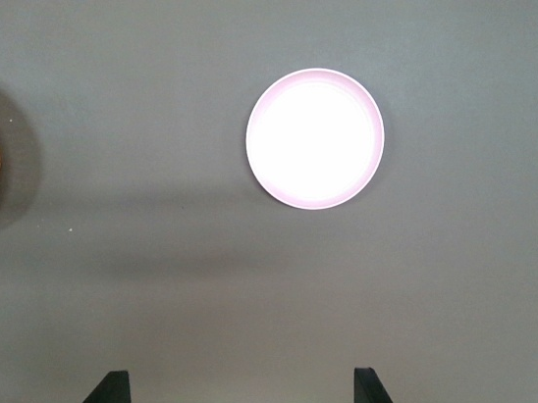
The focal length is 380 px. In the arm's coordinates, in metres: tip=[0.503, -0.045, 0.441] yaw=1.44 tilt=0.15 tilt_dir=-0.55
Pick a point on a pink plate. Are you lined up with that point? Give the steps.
Pink plate: pixel (316, 134)
Where the gripper would land: (274, 204)
Gap right in the image ≈ 0.061 m
Gap up in the image ≈ 0.104 m
Image right, in the arm's axes = (cos(yaw), sin(yaw)) = (cos(1.44), sin(1.44)) = (0.130, 0.991)
Image up, in the arm's axes = (-sin(yaw), cos(yaw)) = (-0.991, 0.130)
Move = gap right · image right + gap up · image up = 0.061 · (0.130, 0.991) + 0.104 · (-0.991, 0.130) = (-0.095, 0.074) m
Goal = tip + move = (0.503, -0.045) + (-0.095, 0.074) = (0.408, 0.029) m
Length of the move = √((-0.095)² + 0.074²) = 0.120 m
Lined up (within 0.02 m)? 0.120 ≥ 0.02, so no
